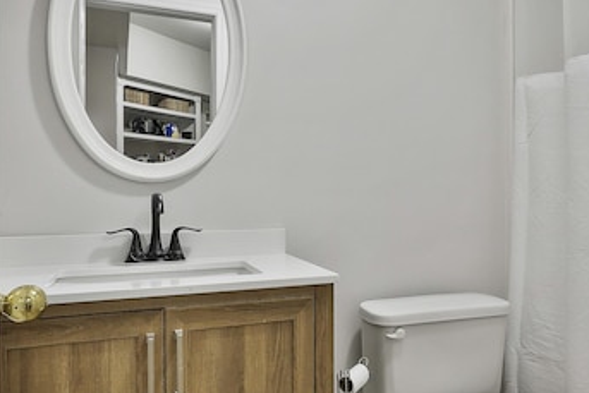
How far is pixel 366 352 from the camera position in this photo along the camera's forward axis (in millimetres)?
1747

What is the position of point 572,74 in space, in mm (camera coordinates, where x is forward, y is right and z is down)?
(1606, 937, -410)

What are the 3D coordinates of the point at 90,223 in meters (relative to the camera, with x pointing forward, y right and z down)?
(1.61, -0.59, 0.08)

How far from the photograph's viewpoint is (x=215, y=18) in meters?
1.71

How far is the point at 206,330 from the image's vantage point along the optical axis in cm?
123

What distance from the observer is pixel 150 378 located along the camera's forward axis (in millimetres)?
1182

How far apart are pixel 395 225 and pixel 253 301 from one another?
2.66ft

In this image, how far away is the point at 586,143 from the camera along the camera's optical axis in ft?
5.11

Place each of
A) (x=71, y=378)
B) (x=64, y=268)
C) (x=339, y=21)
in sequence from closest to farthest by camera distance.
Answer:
(x=71, y=378), (x=64, y=268), (x=339, y=21)

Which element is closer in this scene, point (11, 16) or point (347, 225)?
point (11, 16)

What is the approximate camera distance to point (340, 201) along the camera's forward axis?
1828 millimetres

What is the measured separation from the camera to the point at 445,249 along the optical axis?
1961 millimetres

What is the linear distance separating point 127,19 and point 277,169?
64cm

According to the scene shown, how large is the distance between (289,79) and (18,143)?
0.82 metres

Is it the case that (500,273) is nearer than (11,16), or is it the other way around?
(11,16)

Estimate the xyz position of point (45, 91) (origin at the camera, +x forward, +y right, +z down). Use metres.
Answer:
(1.58, -0.70, -0.30)

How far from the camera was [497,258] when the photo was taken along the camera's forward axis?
80.2 inches

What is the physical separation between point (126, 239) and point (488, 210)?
136 cm

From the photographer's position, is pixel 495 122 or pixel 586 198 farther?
pixel 495 122

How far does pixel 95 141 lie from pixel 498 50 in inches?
61.3

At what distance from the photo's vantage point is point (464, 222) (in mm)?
1988

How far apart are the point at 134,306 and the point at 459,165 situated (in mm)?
1337

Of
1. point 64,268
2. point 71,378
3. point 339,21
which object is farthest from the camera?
point 339,21
